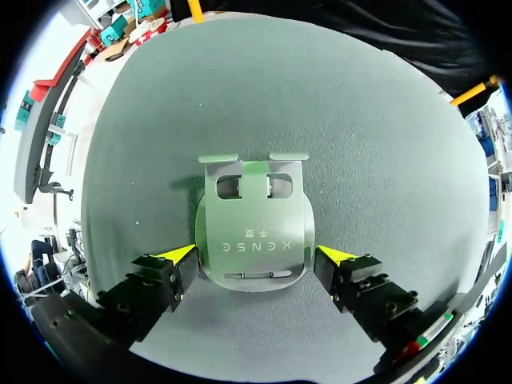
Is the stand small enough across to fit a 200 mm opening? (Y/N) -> Y
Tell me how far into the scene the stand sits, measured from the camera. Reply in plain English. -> The estimated depth of the stand from the camera is 95 mm.
